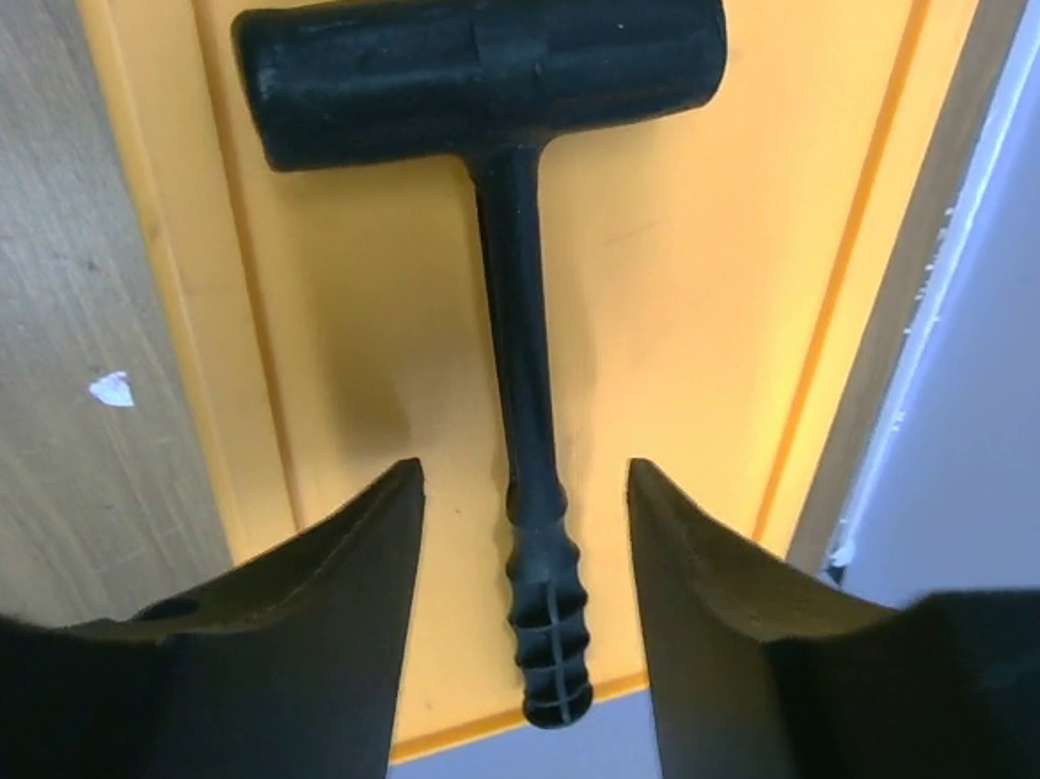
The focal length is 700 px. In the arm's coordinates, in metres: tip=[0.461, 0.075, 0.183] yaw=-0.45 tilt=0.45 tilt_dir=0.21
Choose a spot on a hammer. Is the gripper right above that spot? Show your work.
Hammer: at (471, 71)
Going straight down, the gripper lands at: (509, 444)
Gap right in the image ≈ -0.005 m
Gap up in the image ≈ 0.080 m
Image right, in the arm's axes = (cos(yaw), sin(yaw)) = (cos(-0.45), sin(-0.45)) = (0.900, -0.435)
Image up, in the arm's axes = (-sin(yaw), cos(yaw)) = (0.435, 0.900)
Move = gap right × image right + gap up × image up = -0.005 × (0.900, -0.435) + 0.080 × (0.435, 0.900) = (0.030, 0.074) m
Goal = tip + move = (0.461, 0.075) + (0.030, 0.074) = (0.491, 0.149) m
Distance to move = √(0.030² + 0.074²) = 0.080 m
Lined up (within 0.02 m)? 0.080 ≥ 0.02, so no
